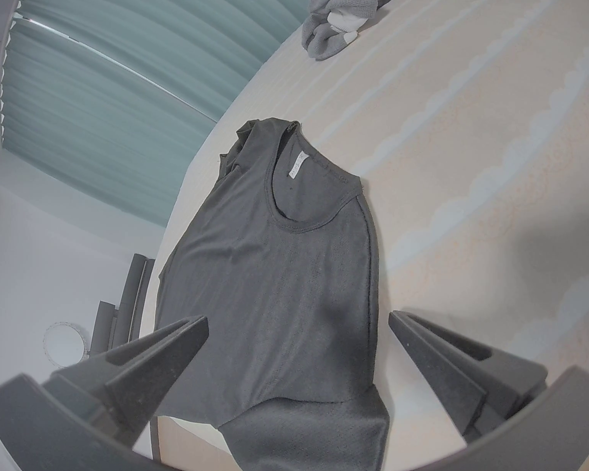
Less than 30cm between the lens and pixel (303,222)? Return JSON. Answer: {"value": true}
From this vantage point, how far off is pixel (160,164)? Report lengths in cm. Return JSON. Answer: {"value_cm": 168.7}
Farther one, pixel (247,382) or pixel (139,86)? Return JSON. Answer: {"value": "pixel (139,86)"}
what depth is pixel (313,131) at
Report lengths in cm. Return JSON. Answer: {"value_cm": 22.7}
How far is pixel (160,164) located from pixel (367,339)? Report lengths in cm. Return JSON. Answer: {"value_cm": 224.2}
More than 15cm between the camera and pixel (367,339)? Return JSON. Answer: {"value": false}
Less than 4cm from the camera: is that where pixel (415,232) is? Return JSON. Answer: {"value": false}
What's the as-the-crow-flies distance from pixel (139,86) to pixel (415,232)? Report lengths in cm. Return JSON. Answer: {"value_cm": 197.3}
